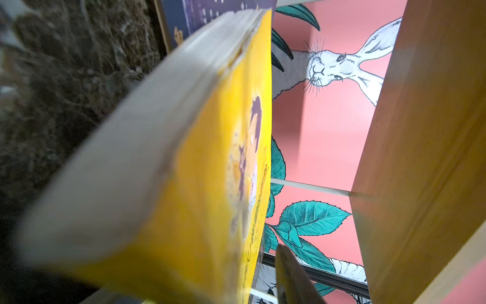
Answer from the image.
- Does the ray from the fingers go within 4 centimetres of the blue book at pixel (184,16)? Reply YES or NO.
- NO
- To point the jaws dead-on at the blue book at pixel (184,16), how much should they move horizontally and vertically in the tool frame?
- left: 1.0 inches and up: 4.2 inches
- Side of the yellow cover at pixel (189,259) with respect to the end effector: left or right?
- left
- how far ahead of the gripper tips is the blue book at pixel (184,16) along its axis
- about 1.6 inches
